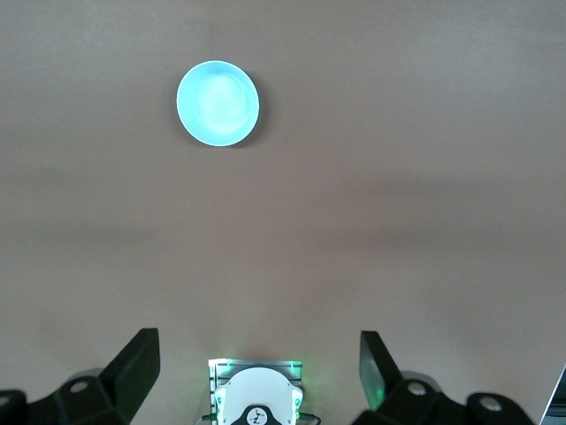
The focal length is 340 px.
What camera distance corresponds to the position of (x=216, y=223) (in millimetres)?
606

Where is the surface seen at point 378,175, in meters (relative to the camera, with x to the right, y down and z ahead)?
(0.158, -0.065, 0.583)

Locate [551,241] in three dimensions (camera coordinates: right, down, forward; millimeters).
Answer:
(495, 51, 630)

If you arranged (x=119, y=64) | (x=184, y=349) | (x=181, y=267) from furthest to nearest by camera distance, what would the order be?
(x=184, y=349)
(x=181, y=267)
(x=119, y=64)

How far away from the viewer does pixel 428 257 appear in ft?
2.09

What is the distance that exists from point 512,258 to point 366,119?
39.2 centimetres

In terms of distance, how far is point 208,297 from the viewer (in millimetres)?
655

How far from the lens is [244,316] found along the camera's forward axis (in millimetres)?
670

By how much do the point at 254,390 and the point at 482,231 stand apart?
0.53 m

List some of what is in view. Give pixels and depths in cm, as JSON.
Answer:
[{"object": "blue bowl", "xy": [217, 103], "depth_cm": 53.6}]

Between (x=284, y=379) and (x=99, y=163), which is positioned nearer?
(x=99, y=163)

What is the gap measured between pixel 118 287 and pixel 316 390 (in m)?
0.46

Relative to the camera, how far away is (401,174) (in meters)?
0.58

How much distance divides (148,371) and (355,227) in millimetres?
510

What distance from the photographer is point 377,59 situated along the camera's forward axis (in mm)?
523

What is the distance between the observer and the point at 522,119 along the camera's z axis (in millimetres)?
556

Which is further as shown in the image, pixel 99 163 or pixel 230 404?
pixel 230 404

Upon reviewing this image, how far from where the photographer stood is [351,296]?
66.1 centimetres
